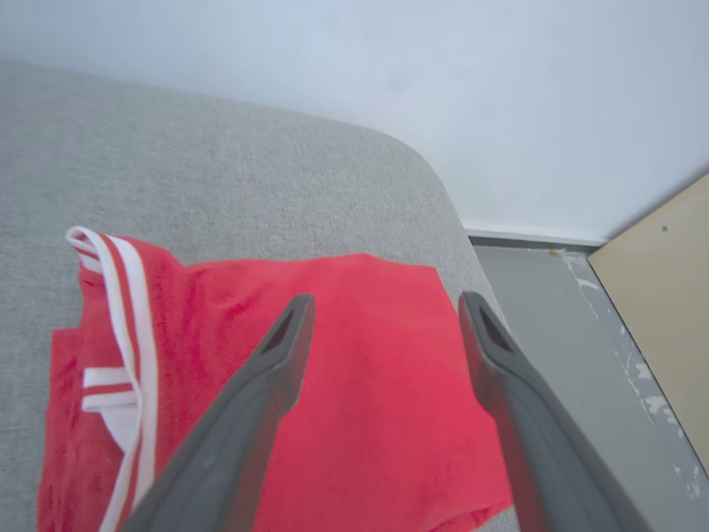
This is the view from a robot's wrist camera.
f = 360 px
estimated 3D distance, point [627, 85] to point [380, 513] (millimeters): 697
measured distance point [127, 397] to point [307, 171] (millimeters): 204
closest between point [127, 397] and point [307, 171]: point [127, 397]
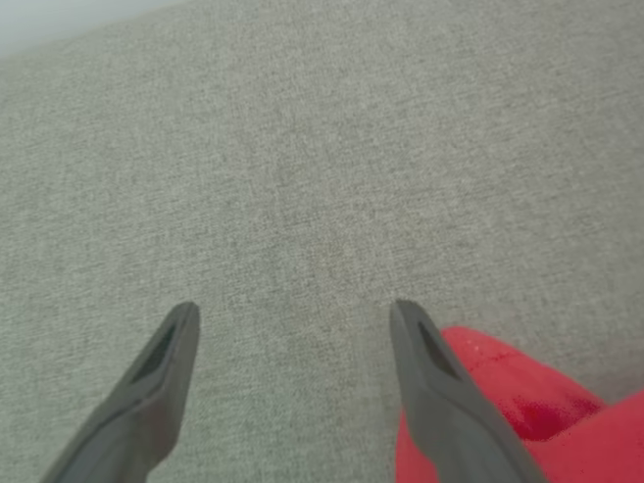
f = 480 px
estimated 3D distance, point [110, 344] to point [2, 410] (millimeters): 43
measured distance point [92, 245] to point [69, 172] (millimeters): 40
closest between point [92, 245] and point [222, 472]: point [222, 472]
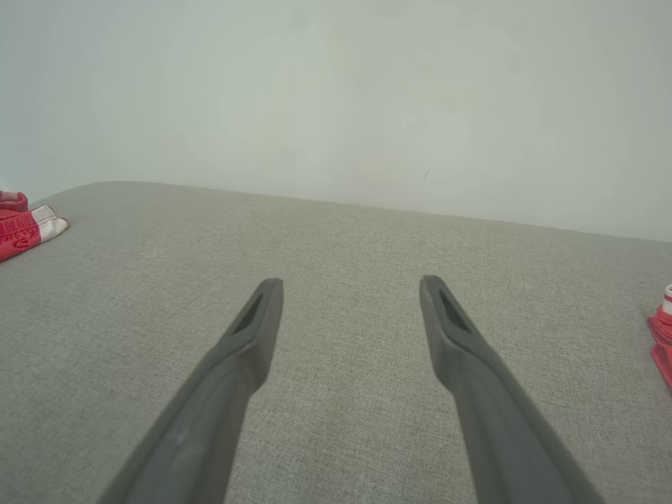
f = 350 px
estimated 3D distance, point [493, 141] to point [658, 401] (millimeters): 410
measured distance point [241, 341] to point [341, 70] (millimeters): 542
closest between point [658, 401] and point [241, 341]: point [241, 341]
